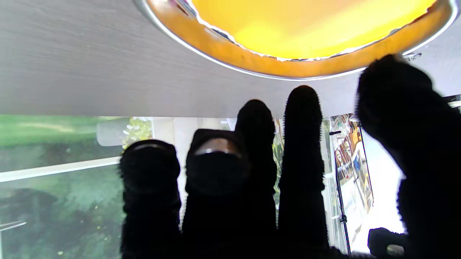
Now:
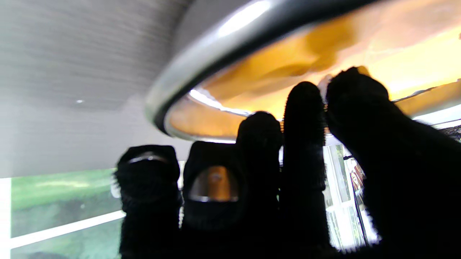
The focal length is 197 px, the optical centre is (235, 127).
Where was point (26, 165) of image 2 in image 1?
[6, 92]
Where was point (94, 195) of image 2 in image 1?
[80, 141]
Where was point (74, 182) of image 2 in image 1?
[58, 126]
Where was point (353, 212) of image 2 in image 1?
[333, 183]
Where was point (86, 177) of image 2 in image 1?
[71, 122]
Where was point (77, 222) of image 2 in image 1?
[64, 164]
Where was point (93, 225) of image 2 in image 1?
[80, 169]
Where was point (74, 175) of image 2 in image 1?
[58, 119]
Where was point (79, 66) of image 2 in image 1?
out of view
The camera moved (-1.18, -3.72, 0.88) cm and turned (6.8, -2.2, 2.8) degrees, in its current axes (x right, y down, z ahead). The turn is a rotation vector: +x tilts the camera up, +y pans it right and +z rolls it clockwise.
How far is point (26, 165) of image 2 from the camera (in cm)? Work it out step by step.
Same point in image 1: (6, 92)
Lens distortion: too large to triangulate
Depth: about 18.9 cm
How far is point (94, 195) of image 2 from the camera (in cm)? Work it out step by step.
Same point in image 1: (80, 141)
Lens distortion: small
Corrected for the turn = (80, 141) rotated by (-6.8, 2.2, -2.8) degrees = (91, 171)
Disparity in y = 171 - 195 = -24 px
Pixels from centre = 171 - 127 = 44 px
Depth = (focal length * move down - pixels from centre * move ahead) / disparity = (197 * (-3.72) - 44 * 0.88) / (-24) = (-732.84 - 38.72) / (-24) = -771.56 / (-24) = 32.1 cm
